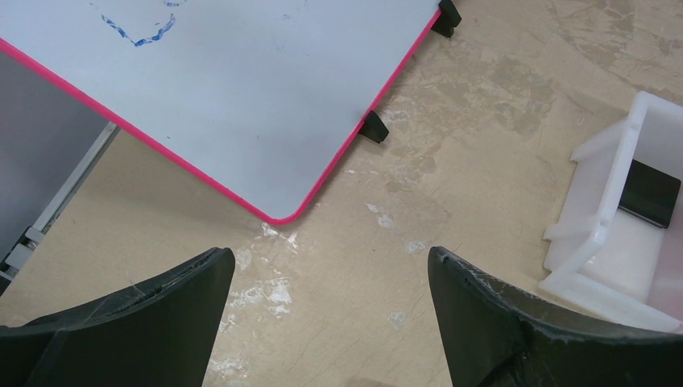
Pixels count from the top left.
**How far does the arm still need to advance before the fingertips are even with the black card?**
0.150m

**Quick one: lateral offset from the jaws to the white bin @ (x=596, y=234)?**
right: 0.196m

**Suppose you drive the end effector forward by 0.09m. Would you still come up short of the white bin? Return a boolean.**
false

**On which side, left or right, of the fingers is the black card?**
right

